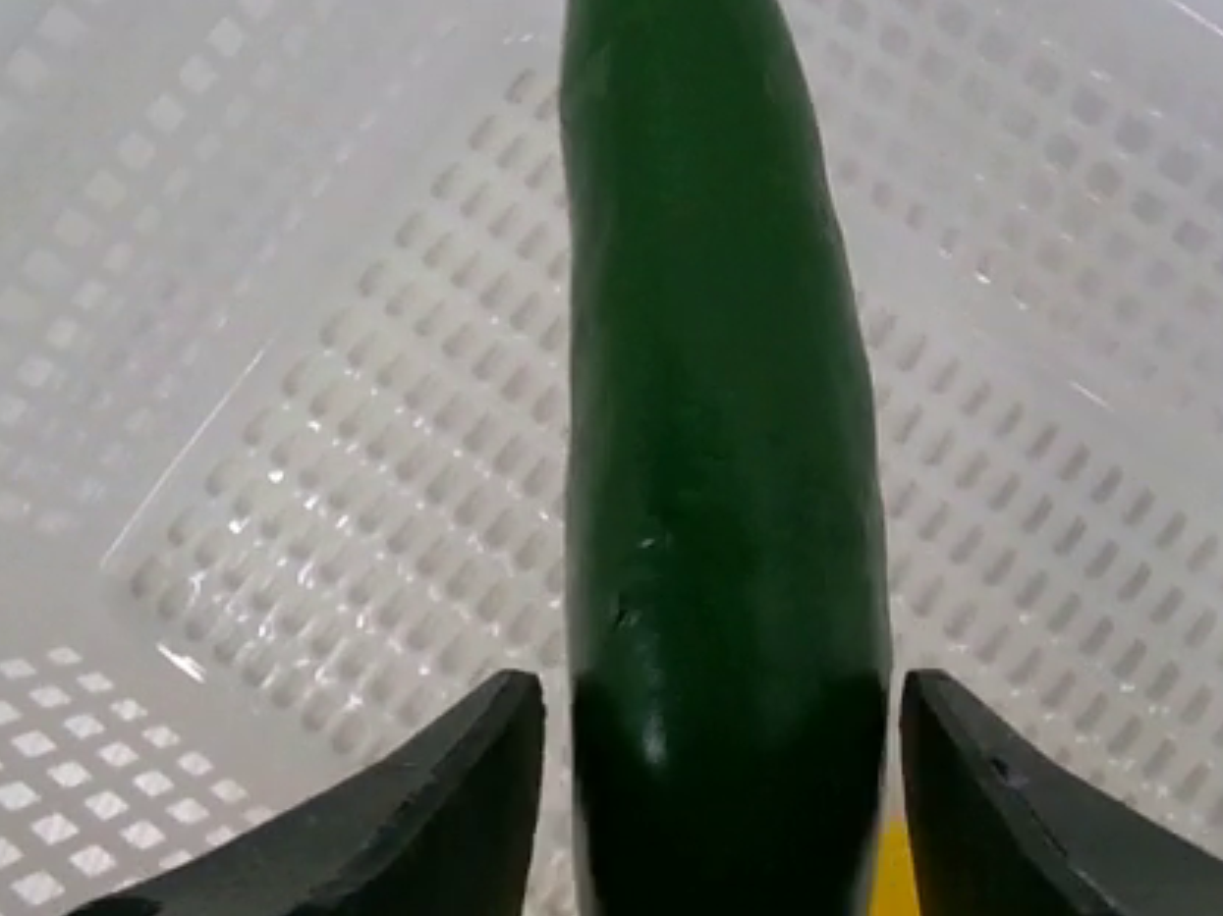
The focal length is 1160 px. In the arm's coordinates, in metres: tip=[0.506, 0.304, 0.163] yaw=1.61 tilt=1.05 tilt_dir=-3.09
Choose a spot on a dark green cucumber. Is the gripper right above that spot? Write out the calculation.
Dark green cucumber: pixel (726, 528)
Where the gripper would land: (719, 693)
Error right in the picture: about 0.002 m
Error up in the picture: about 0.016 m
Picture right, in the arm's axes = (cos(yaw), sin(yaw)) = (cos(1.61), sin(1.61)) = (-0.039, 0.999)
Picture up, in the arm's axes = (-sin(yaw), cos(yaw)) = (-0.999, -0.039)
Move = error right * picture right + error up * picture up = 0.002 * (-0.039, 0.999) + 0.016 * (-0.999, -0.039) = (-0.016, 0.001) m
Target = tip + move = (0.506, 0.304) + (-0.016, 0.001) = (0.490, 0.305) m
Length of the move = sqrt((-0.016)^2 + 0.001^2) = 0.016 m
Lined up (within 0.02 m)? 0.016 < 0.02, so yes
